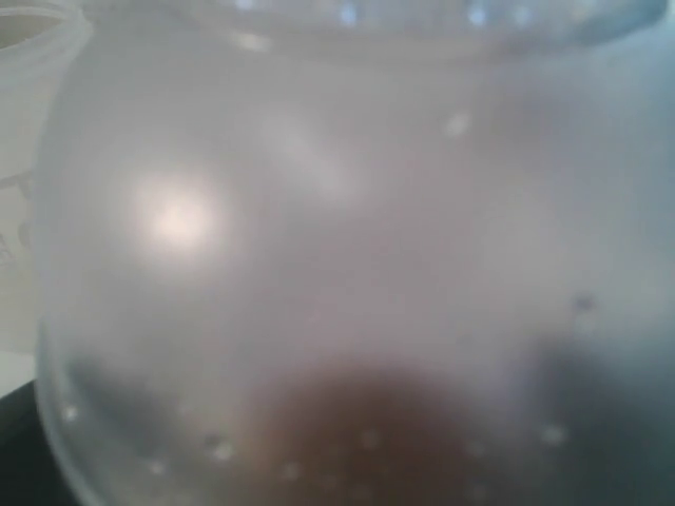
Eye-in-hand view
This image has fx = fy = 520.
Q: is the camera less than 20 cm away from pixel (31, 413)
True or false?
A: True
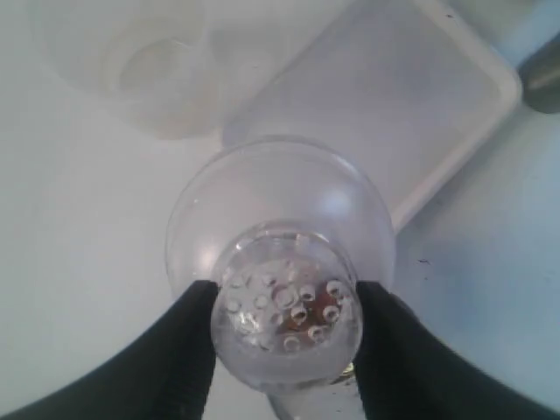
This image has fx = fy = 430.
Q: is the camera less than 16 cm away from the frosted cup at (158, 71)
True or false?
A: False
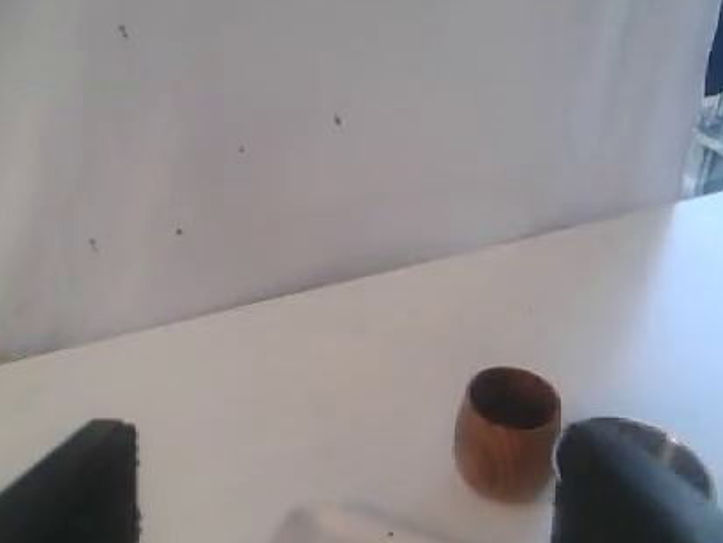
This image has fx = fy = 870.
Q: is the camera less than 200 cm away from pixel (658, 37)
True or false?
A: True
